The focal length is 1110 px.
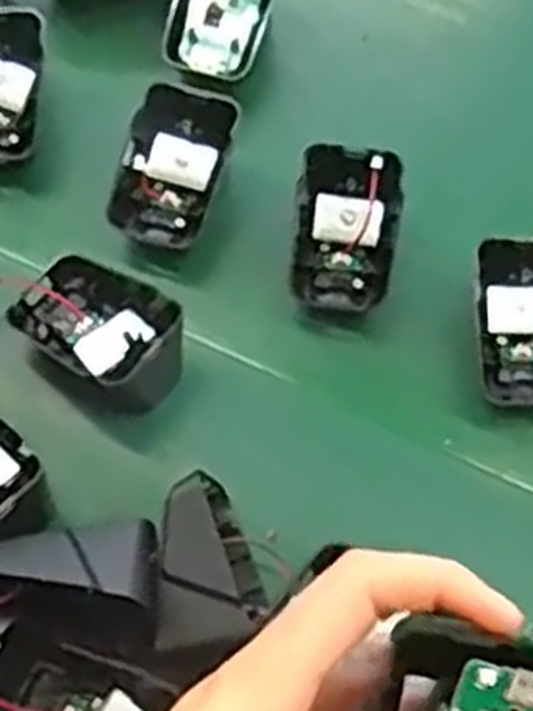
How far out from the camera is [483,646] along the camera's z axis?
0.925 ft

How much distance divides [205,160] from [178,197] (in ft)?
0.067

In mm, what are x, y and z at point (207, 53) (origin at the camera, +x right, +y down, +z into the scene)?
(-27, -140, 514)

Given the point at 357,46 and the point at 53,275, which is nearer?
the point at 53,275

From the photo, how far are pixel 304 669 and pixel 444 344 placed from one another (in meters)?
0.228

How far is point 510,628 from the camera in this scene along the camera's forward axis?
283 mm

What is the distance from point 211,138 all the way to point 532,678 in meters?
0.287

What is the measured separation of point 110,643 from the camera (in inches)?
15.80

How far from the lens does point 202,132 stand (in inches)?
19.09

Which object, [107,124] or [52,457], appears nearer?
[52,457]

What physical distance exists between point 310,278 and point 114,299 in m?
0.083

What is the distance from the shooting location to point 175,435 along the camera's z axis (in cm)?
45.5

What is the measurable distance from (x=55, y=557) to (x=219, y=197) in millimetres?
191

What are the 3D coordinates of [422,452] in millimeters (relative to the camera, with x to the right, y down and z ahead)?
(64, 40, 451)

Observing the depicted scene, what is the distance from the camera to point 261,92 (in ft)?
1.754

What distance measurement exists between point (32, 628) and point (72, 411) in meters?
0.089

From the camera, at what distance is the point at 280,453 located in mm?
455

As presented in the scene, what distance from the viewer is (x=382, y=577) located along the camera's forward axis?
11.21 inches

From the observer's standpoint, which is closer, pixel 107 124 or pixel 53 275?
pixel 53 275

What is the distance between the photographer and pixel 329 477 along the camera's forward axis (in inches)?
17.76

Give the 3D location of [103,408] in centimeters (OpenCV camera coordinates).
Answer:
(-6.6, 2.1, 45.5)
